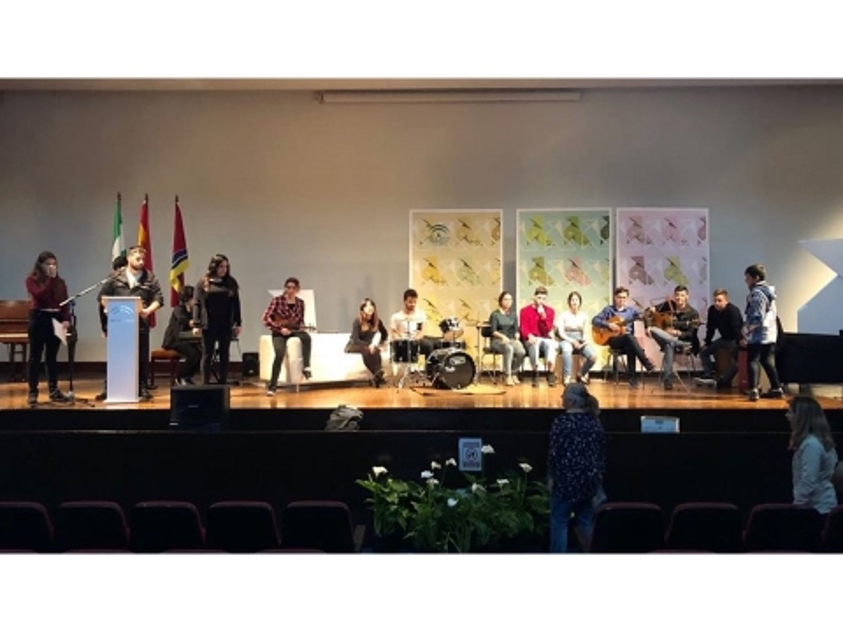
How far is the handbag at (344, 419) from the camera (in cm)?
687.3
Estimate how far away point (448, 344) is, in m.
9.352
